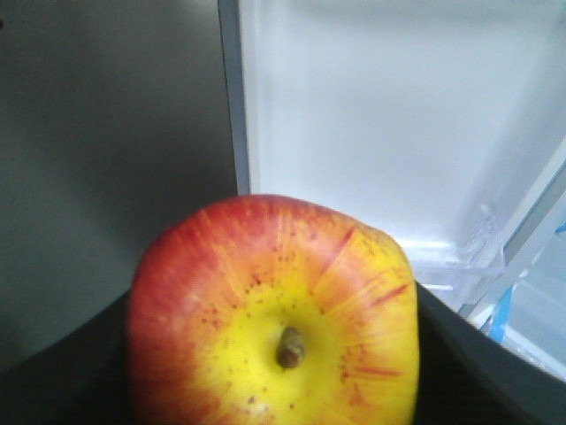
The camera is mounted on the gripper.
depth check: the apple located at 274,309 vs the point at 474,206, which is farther point at 474,206
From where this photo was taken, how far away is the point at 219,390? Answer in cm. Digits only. 7.6
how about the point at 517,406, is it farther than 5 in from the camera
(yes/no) No.
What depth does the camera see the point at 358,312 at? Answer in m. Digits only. 0.082
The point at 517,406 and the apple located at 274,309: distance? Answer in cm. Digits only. 4.2
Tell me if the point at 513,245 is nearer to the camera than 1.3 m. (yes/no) Yes.
